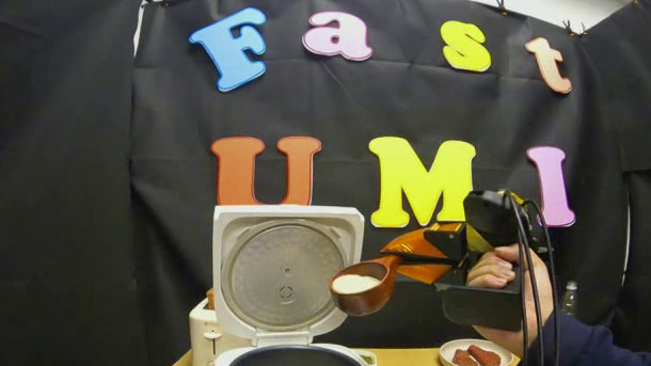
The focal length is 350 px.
In this photo, of pixel (342, 136) and pixel (359, 236), the one closer to the camera is pixel (359, 236).
The range from the camera to pixel (28, 334) is 0.48 m.
In terms of distance to the camera, between pixel (10, 353) and pixel (140, 118) the larger belongs to pixel (140, 118).
In camera coordinates, pixel (22, 324) has a depth of 0.47 m.
Seen from the camera, pixel (251, 250) lies at a depth of 0.45 m.
The distance separating pixel (359, 236) and pixel (342, 136) is roughly 0.55 m.
